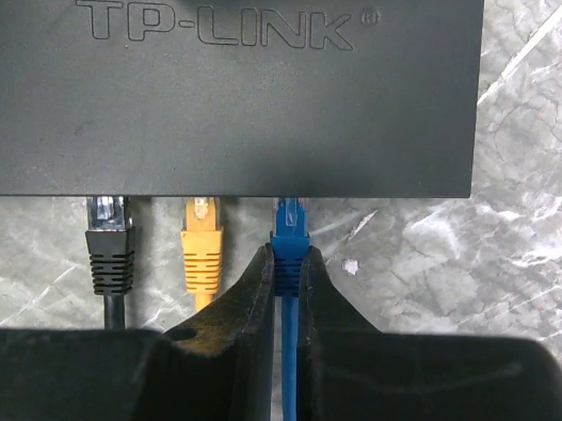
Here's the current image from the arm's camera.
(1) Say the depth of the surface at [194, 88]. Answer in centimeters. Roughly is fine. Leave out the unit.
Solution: 12
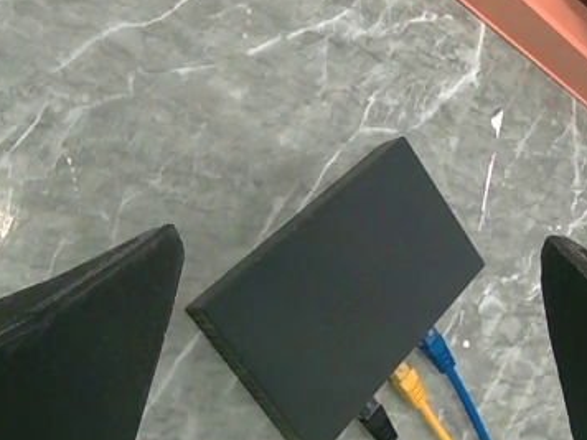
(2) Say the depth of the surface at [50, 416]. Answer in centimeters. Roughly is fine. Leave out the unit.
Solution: 10
